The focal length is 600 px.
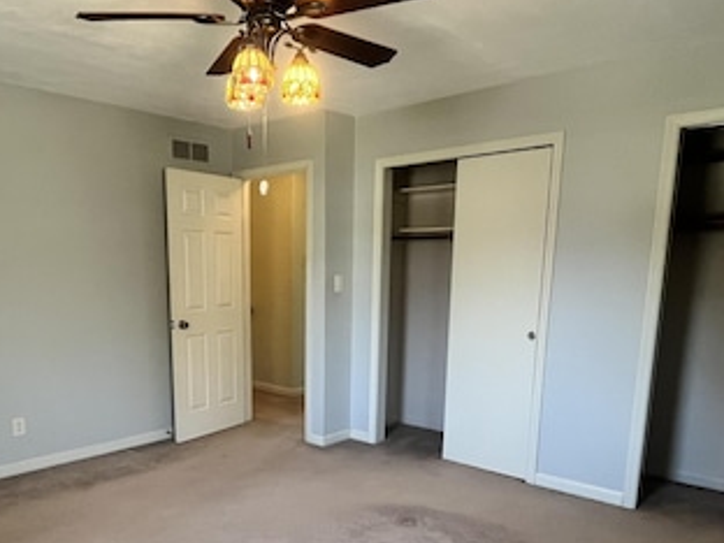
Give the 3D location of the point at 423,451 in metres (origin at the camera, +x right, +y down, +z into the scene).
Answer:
(0.44, 1.34, 4.31)

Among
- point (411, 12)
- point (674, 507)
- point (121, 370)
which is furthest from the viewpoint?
point (121, 370)

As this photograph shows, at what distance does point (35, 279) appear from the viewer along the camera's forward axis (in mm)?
3642

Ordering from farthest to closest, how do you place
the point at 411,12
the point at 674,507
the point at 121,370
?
the point at 121,370 > the point at 674,507 > the point at 411,12

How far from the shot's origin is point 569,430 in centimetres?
365

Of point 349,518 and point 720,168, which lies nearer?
point 349,518

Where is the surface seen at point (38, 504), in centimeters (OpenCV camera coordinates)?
(-184, 132, 304)

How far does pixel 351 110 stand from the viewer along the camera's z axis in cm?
441

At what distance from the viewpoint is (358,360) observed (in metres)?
4.56

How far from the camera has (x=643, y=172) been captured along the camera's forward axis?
3.47 m

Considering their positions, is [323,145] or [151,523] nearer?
[151,523]

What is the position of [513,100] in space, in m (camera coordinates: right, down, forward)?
(0.86, -0.95, 3.87)

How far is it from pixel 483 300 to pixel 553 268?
49 centimetres

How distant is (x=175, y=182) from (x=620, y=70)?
9.28ft

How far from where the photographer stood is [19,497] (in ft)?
10.2

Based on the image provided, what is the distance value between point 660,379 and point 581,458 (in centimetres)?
81

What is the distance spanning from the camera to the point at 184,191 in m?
4.43

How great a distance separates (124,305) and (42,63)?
5.20ft

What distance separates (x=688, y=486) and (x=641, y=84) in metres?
2.39

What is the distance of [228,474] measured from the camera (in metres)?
3.66

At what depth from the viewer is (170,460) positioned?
3.88m

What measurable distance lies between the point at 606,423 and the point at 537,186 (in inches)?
56.8

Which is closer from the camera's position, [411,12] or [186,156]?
[411,12]
